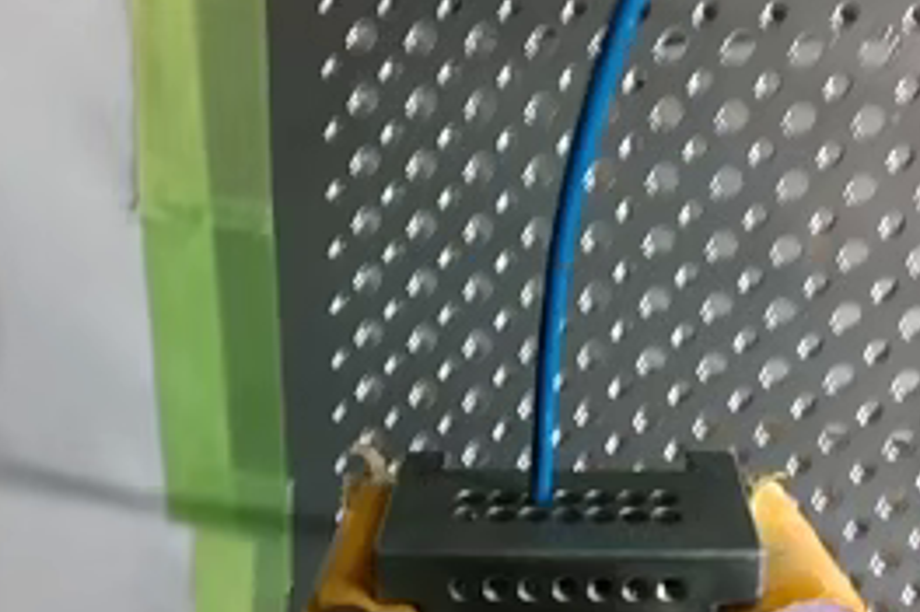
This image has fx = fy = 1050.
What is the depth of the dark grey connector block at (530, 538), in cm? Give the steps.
Actual span ≈ 4.2 cm
Edges: (383, 538), (753, 538)
Apparent span = 753 - 383 = 370 px
Distance = focal length × actual span / apparent span = 1050 × 4.2 / 370 = 11.9 cm
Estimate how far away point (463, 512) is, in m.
0.125
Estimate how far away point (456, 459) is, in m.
0.371
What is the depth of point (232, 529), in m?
0.401
